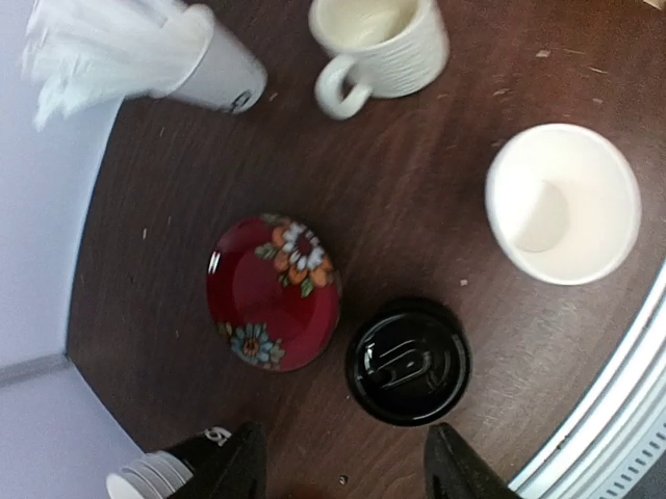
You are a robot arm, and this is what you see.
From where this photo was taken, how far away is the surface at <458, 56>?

Approx. 0.273 meters.

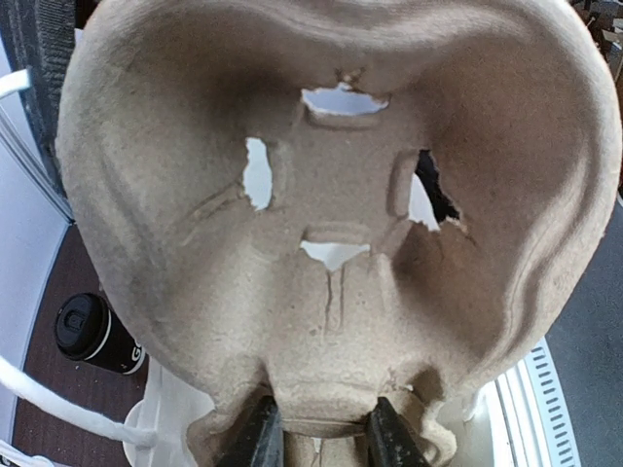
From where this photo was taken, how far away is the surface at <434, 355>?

Approx. 0.079 meters.

